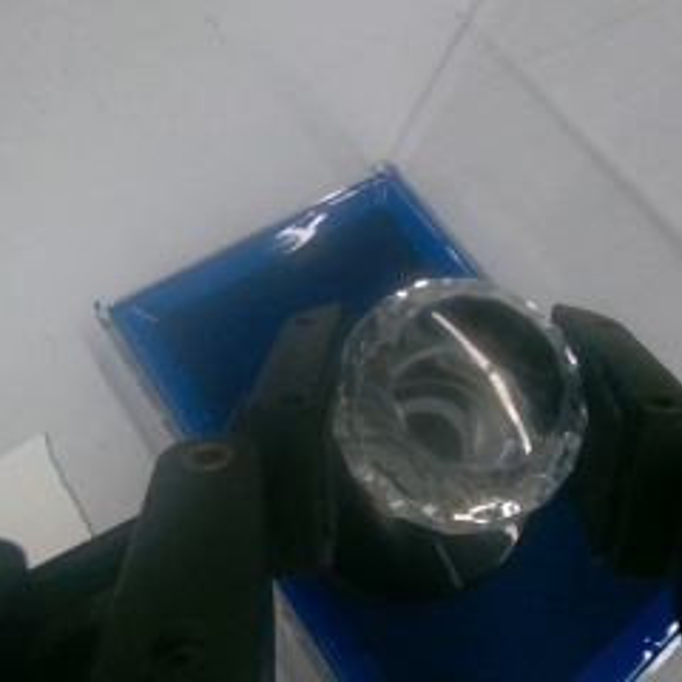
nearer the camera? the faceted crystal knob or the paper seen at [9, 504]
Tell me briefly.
The faceted crystal knob is closer to the camera.
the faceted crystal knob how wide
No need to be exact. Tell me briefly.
I'd put it at 35 millimetres.
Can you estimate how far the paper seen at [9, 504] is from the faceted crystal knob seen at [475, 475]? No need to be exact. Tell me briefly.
Roughly 113 millimetres.
